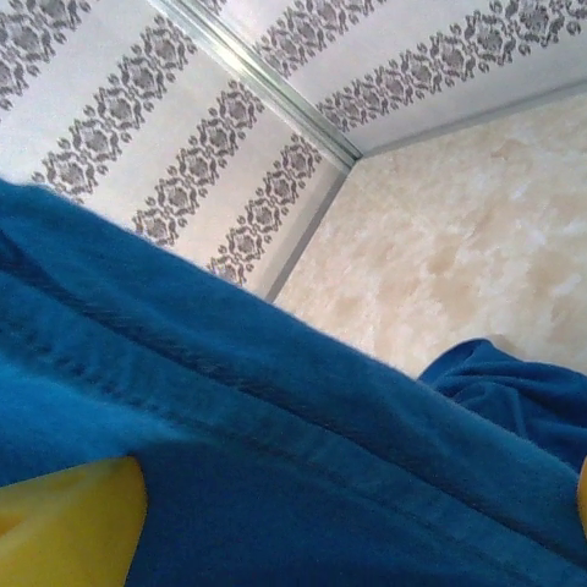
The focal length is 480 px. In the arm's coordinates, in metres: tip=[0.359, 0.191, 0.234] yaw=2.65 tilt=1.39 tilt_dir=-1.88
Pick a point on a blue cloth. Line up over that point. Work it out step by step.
Blue cloth: pixel (303, 465)
Going straight down, the gripper lands at: (363, 480)
Offset right in the picture ≈ -0.003 m
Offset up in the picture ≈ -0.001 m
Picture right, in the arm's axes = (cos(yaw), sin(yaw)) = (cos(2.65), sin(2.65)) = (-0.882, 0.472)
Picture up, in the arm's axes = (-sin(yaw), cos(yaw)) = (-0.472, -0.882)
Move = offset right · picture right + offset up · picture up = -0.003 · (-0.882, 0.472) + (-0.001) · (-0.472, -0.882) = (0.003, -0.001) m
Target = tip + move = (0.359, 0.191) + (0.003, -0.001) = (0.362, 0.190) m
Length of the move = √(0.003² + (-0.001)²) = 0.003 m
Already lined up (within 0.02 m)? 0.003 < 0.02, so yes
